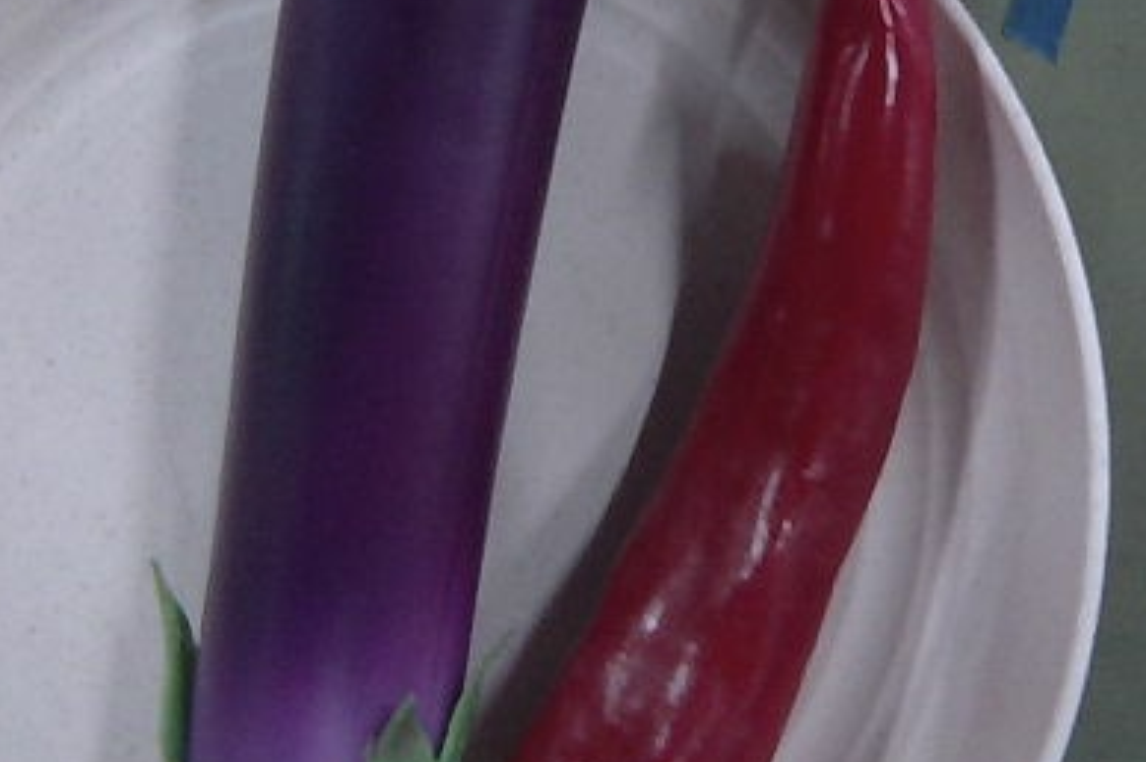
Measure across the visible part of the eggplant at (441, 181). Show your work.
True span ≈ 3.9 cm
Edges: (263, 140), (542, 205)
Span in pixels = √((542 − 263)² + (205 − 140)²) = 286 px
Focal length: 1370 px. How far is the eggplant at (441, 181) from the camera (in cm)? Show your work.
Depth = focal length × true span ÷ span in pixels = 1370 × 3.9 ÷ 286 = 18.7 cm
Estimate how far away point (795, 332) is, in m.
0.194
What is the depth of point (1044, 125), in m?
0.229
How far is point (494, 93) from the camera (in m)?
0.187
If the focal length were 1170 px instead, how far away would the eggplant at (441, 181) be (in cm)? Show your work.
Depth = focal length × true span ÷ span in pixels = 1170 × 3.9 ÷ 286 = 16.0 cm
